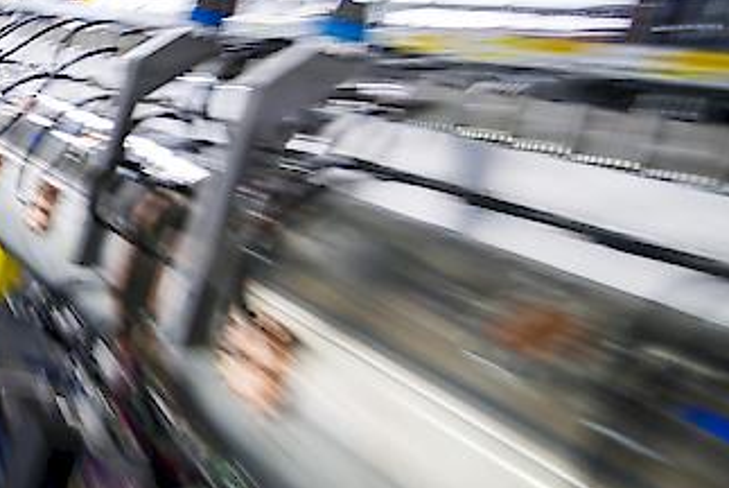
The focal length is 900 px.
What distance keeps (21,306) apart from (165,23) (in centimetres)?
204

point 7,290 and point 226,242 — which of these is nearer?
point 226,242

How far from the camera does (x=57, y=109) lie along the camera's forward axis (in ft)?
8.35

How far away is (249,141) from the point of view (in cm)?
131

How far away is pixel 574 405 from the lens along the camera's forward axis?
0.86 meters

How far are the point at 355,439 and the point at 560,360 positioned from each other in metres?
0.23

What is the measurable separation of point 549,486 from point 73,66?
2494 mm

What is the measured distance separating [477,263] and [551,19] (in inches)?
49.1

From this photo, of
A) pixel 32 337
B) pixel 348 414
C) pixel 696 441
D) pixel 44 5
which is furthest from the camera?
pixel 32 337

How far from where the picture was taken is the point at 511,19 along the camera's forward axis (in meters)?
2.35

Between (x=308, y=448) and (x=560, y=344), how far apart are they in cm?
30

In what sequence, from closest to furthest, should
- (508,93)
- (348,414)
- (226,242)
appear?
1. (348,414)
2. (226,242)
3. (508,93)

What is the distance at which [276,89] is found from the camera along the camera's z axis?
1344 mm

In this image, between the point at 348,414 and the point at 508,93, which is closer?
the point at 348,414

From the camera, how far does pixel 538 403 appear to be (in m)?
0.88

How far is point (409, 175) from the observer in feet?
4.35

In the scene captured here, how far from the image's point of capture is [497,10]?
77.4 inches

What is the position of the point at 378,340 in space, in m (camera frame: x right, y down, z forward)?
(0.01, 0.11, 1.05)

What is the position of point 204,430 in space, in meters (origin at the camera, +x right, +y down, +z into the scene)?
(-0.22, 0.25, 1.19)

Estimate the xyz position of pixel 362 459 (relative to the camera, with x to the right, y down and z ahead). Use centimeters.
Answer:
(0, 23, 95)

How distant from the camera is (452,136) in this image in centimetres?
133

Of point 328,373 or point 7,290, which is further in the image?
point 7,290

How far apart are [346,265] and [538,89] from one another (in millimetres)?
670
